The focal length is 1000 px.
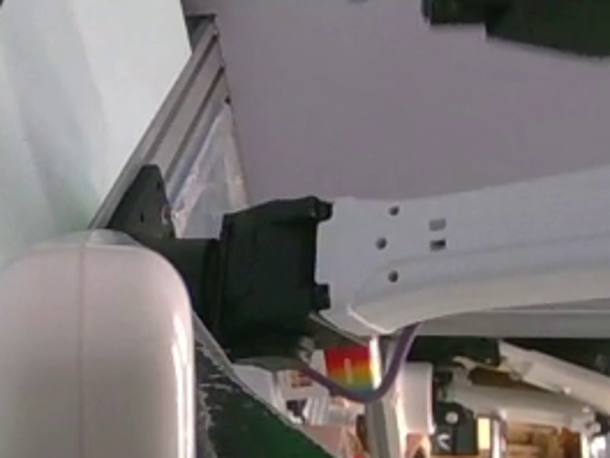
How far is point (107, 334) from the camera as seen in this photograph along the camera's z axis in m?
0.074

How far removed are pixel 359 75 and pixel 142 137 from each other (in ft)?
0.759

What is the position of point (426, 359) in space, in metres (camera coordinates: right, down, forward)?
(0.177, 0.200, 1.608)

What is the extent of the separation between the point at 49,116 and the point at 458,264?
0.227m

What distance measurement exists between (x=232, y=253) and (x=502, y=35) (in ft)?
1.106

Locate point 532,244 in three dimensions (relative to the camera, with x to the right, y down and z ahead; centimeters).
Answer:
(10.0, 0.6, 48.0)

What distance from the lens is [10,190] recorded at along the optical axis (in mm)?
486

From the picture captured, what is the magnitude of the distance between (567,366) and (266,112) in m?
0.794

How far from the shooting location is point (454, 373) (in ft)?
5.197

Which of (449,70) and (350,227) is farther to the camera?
(449,70)

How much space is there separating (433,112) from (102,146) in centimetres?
33.1

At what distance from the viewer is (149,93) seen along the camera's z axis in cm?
68.7

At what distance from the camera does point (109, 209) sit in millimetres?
606

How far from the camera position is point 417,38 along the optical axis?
0.811m

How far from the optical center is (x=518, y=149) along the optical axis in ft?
2.788

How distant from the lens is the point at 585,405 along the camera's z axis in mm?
1498

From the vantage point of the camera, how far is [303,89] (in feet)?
2.782

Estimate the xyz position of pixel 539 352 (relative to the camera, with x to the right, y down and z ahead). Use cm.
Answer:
(32.2, 17.4, 151.1)
